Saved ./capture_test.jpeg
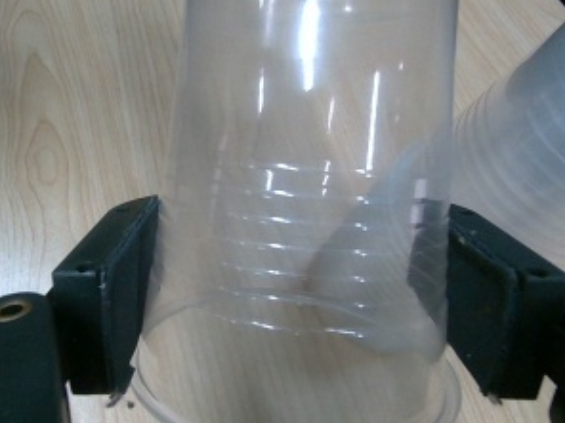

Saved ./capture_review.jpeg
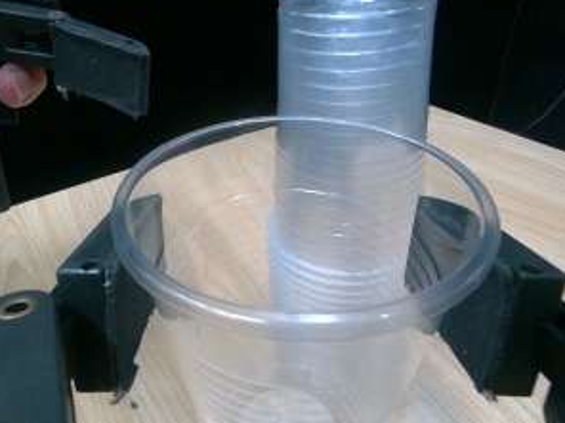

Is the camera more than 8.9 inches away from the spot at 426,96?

no

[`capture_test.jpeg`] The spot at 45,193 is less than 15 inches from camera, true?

yes

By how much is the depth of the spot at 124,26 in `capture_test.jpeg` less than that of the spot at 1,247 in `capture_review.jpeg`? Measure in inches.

1.8 inches

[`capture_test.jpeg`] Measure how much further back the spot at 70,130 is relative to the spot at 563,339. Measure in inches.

6.4 inches

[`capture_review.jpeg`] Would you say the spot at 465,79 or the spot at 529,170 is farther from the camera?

the spot at 465,79

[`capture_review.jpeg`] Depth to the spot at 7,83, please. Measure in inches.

5.7 inches

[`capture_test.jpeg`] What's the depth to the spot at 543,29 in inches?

15.8 inches

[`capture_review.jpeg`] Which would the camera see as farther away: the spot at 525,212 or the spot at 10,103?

the spot at 525,212

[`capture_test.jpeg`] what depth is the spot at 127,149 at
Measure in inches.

9.4 inches

